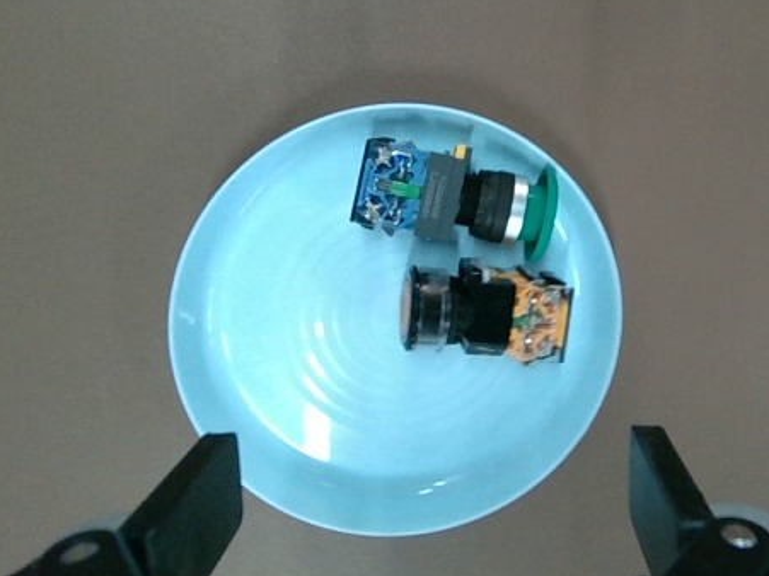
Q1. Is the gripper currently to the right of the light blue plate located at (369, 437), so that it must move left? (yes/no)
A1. yes

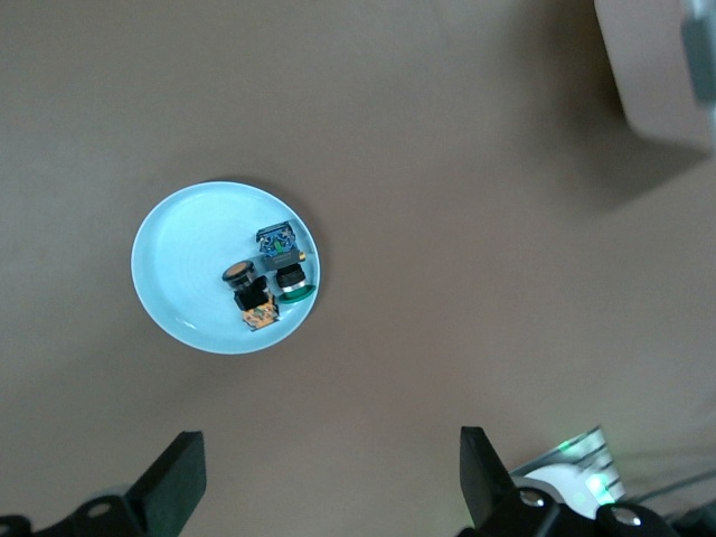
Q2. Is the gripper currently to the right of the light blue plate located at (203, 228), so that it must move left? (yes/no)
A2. yes

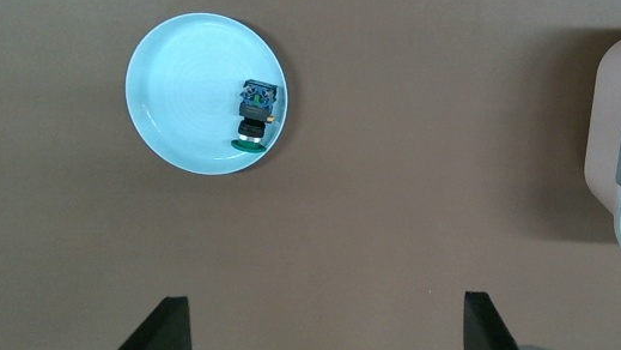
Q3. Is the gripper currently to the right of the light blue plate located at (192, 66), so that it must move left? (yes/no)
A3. yes

